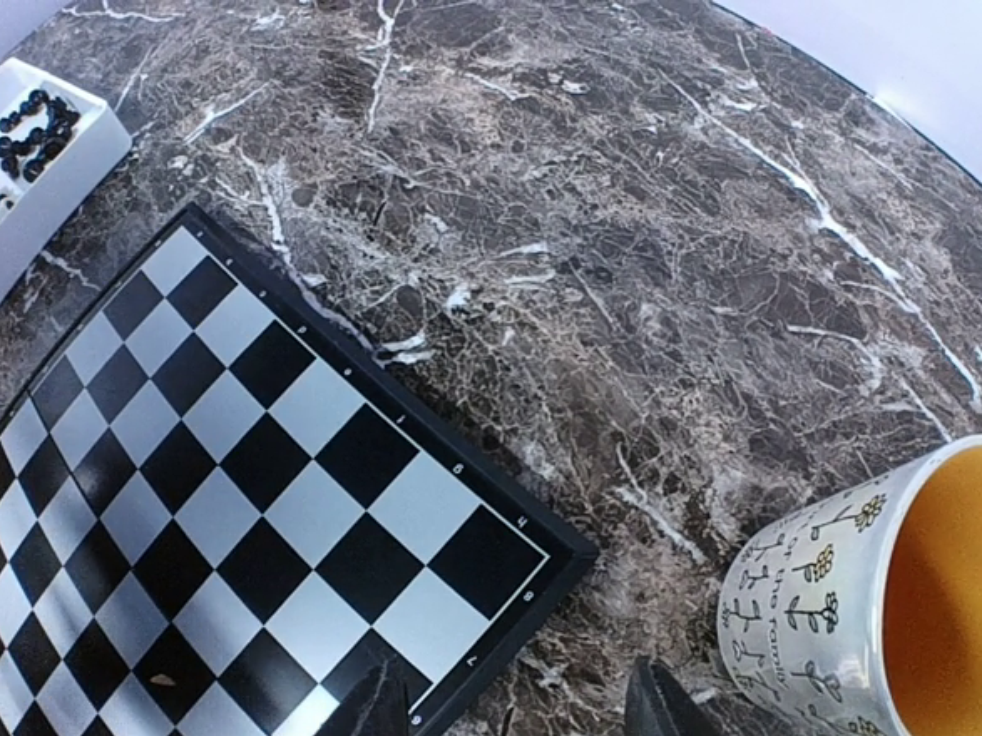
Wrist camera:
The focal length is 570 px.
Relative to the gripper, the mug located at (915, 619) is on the right.
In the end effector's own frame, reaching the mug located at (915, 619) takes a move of 5.6 inches to the right, 2.0 inches down and 1.9 inches forward.
